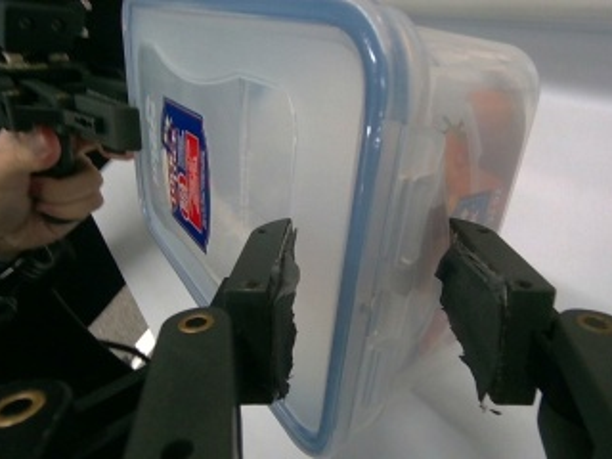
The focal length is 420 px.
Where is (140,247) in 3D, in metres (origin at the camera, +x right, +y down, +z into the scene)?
(-0.143, 0.016, 0.371)

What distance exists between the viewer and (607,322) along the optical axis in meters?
0.068

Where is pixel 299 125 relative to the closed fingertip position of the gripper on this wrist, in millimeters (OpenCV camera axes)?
(-18, -37, 11)

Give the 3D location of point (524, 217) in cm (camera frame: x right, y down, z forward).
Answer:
(10.3, -0.6, 18.9)

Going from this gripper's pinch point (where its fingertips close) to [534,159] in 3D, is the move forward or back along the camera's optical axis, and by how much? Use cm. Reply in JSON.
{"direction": "forward", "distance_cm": 8.8}

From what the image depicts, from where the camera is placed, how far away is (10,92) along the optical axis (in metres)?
0.237

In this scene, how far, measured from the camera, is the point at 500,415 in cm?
15.4

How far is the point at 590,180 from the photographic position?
17.9cm

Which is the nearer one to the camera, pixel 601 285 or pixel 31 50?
pixel 601 285

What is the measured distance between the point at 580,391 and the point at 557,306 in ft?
0.396

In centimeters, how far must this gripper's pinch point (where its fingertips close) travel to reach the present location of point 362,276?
1.7

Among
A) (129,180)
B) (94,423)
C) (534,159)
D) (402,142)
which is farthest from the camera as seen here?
(129,180)

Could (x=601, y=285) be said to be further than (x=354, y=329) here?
Yes

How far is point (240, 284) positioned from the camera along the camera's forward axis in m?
0.077

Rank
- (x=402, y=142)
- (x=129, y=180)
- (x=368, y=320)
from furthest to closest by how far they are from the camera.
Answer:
(x=129, y=180) > (x=368, y=320) > (x=402, y=142)

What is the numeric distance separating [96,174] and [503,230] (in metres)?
0.281

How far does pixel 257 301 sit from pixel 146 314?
27.0 cm

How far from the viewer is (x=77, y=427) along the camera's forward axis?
0.199ft

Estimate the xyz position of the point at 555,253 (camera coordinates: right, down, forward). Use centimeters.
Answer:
(10.8, 1.0, 17.3)

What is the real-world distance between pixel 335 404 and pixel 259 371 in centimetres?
5.1

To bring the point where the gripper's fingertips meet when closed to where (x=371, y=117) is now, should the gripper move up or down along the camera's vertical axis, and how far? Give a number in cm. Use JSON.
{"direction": "up", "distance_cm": 2.9}

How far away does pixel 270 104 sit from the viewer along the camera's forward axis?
0.469 ft

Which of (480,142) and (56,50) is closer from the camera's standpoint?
(480,142)

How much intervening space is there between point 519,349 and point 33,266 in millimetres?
405

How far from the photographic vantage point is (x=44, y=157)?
0.861 ft

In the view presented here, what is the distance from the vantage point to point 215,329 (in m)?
0.068

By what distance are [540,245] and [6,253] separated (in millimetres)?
375
